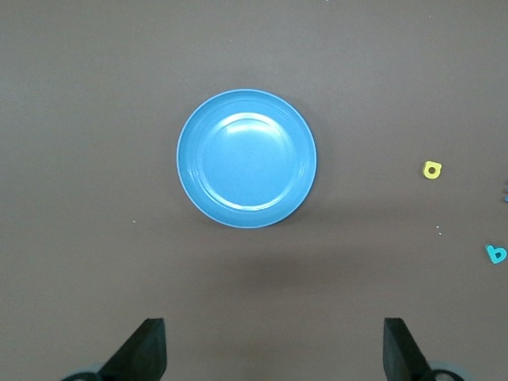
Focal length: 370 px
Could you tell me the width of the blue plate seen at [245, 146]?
19.7 cm

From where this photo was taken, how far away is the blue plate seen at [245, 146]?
53.6 cm

